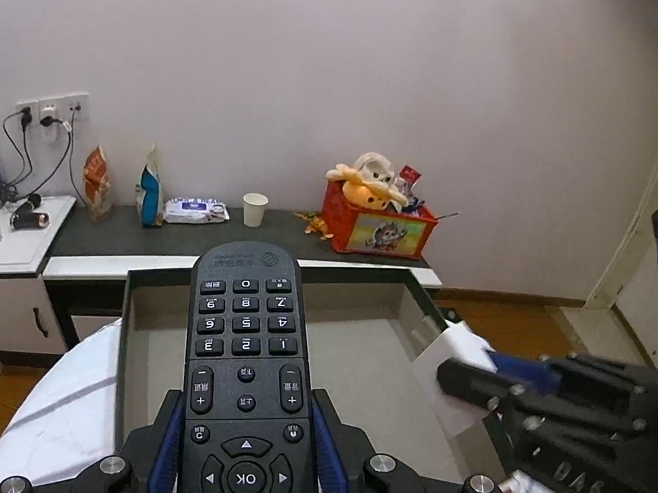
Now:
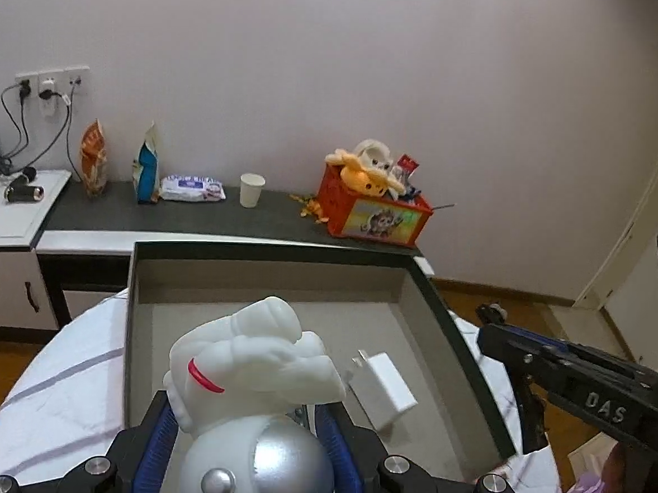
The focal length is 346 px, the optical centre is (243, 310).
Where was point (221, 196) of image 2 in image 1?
[225, 217]
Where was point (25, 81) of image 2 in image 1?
[26, 109]
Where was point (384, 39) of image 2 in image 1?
[378, 50]
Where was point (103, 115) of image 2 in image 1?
[104, 141]
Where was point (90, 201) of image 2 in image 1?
[95, 226]
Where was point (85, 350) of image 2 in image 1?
[84, 378]
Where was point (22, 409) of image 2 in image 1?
[24, 434]
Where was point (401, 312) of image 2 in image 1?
[401, 327]
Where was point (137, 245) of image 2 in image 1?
[131, 274]
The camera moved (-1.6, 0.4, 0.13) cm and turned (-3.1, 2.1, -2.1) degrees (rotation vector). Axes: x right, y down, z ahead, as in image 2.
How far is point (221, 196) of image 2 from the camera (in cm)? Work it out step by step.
Same point in image 1: (225, 217)
Lens distortion: small
Corrected for the turn = (225, 217) rotated by (3.1, -2.1, 2.1) degrees = (216, 196)
Parallax in x = 216 − 221 = -5 px, too small to triangulate
Depth by eye ≈ 101.8 cm
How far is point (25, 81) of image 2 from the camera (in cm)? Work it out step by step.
Same point in image 1: (26, 109)
Lens distortion: too large to triangulate
Depth by eye ≈ 70.8 cm
